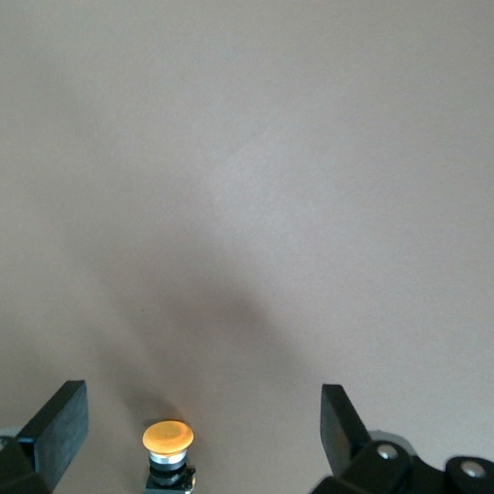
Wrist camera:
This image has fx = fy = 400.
button position in the image	(x=169, y=437)
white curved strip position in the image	not in frame
